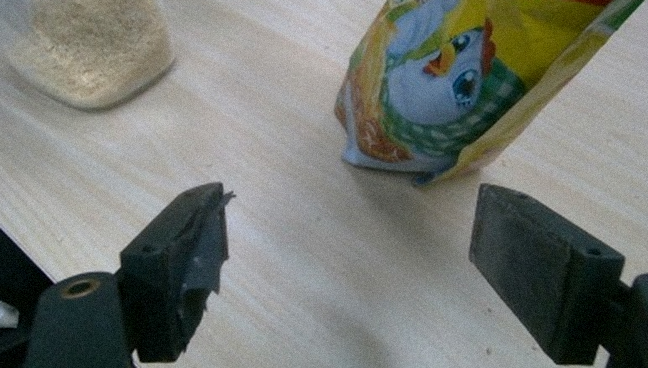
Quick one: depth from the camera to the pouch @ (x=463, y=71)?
About 0.112 m.

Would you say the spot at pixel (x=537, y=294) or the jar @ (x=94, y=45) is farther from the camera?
The jar @ (x=94, y=45).

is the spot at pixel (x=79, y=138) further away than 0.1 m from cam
Yes.

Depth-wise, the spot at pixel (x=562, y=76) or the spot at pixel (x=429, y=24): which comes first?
The spot at pixel (x=562, y=76).

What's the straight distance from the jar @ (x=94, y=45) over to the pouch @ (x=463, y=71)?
About 0.181 m.

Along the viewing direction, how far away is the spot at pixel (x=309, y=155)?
About 0.192 m.

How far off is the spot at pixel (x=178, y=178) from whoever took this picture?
About 0.178 m.

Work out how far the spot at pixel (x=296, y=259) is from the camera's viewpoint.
About 0.160 m.

